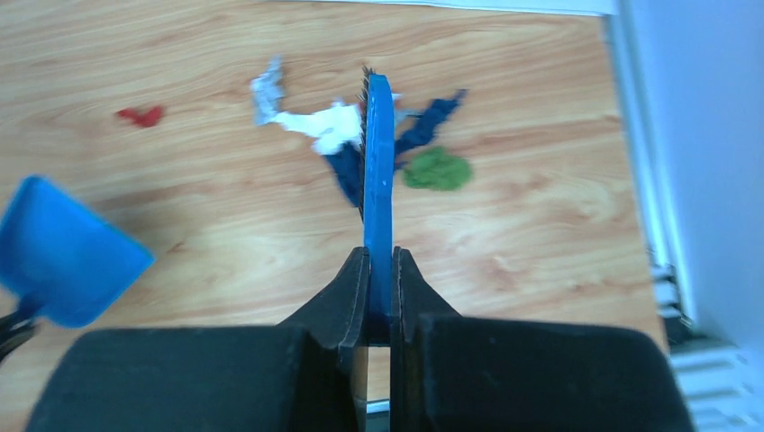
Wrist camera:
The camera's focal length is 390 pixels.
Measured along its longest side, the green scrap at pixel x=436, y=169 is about 7.2 cm.
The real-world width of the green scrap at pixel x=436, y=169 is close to 4.6 cm.
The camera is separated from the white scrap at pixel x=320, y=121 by 40.9 cm.
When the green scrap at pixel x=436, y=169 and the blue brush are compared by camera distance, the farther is the green scrap.
